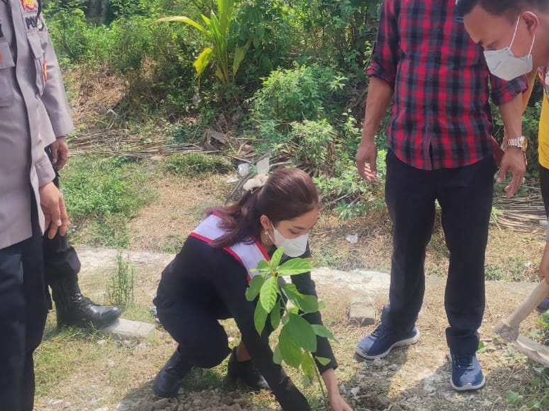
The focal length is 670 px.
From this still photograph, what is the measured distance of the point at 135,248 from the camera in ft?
15.1

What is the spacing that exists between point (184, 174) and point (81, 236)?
1.37 metres

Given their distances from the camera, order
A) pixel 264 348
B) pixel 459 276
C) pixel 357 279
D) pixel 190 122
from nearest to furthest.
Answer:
1. pixel 264 348
2. pixel 459 276
3. pixel 357 279
4. pixel 190 122

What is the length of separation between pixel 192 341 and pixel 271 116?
3667 mm

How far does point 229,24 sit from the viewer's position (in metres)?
6.83

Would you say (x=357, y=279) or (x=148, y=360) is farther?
(x=357, y=279)

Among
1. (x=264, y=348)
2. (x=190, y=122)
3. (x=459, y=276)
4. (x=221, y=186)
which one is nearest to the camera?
(x=264, y=348)

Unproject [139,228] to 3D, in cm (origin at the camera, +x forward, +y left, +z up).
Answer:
(493, 97, -16)

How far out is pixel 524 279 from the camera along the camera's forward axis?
4062 mm

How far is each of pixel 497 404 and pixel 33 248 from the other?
1932mm

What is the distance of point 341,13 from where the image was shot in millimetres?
6122

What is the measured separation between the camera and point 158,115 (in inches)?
282

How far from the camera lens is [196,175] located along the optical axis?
5.94 metres

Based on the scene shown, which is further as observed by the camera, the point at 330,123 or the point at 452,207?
the point at 330,123

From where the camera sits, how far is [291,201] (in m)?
2.29

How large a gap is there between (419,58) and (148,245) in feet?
8.61

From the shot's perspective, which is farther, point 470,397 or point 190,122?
point 190,122

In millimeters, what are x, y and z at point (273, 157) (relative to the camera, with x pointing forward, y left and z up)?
(5745, 4, 412)

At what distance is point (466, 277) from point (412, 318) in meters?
0.45

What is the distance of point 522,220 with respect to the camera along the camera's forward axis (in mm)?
4810

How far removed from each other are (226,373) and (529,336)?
5.00ft

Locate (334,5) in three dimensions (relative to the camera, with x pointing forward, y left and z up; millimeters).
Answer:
(6276, -577, 1907)

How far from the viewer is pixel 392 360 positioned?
3120 millimetres
